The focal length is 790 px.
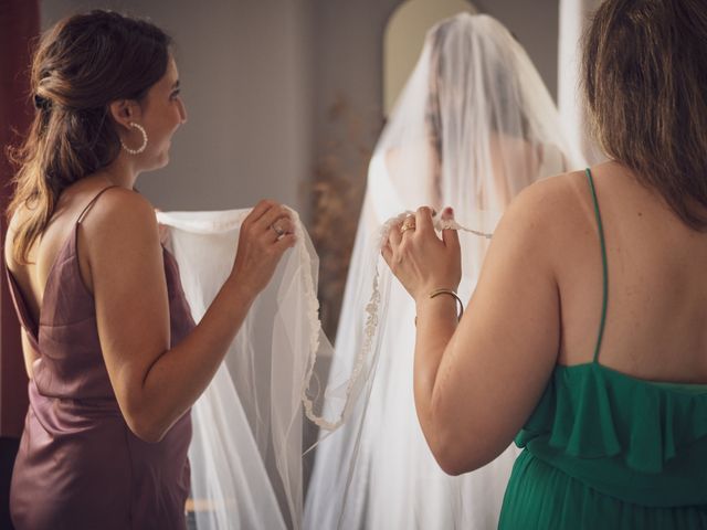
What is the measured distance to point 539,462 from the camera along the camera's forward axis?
110 centimetres

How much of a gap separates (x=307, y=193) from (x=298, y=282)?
9.36 feet

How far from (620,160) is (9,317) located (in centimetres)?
189

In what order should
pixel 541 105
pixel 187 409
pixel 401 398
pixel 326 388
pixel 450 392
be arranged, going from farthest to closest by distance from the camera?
pixel 541 105 → pixel 401 398 → pixel 326 388 → pixel 187 409 → pixel 450 392

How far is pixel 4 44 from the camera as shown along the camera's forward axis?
2.17 meters

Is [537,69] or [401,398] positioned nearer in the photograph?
[401,398]

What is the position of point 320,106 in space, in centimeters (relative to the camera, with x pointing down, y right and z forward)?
(-95, -20, 473)

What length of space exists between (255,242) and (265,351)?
0.34 meters

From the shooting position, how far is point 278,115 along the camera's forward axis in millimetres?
4211

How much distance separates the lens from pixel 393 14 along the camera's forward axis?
15.1 feet

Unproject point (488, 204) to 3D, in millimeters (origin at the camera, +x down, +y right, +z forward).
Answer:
(-177, 398, 2314)

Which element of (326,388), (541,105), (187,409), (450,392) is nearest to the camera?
(450,392)

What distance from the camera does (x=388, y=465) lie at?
6.72 feet

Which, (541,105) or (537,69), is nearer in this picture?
(541,105)

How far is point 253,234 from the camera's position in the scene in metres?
1.43

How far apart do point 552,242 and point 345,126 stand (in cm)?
383

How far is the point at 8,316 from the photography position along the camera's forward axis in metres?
2.29

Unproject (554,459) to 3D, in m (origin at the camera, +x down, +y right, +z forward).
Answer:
(0.26, 0.27, 1.05)

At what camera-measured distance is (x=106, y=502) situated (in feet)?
4.42

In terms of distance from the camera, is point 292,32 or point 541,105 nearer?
point 541,105

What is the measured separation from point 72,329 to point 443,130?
4.83 feet

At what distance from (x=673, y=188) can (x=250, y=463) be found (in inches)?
42.3

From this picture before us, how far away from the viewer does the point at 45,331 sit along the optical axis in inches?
52.9
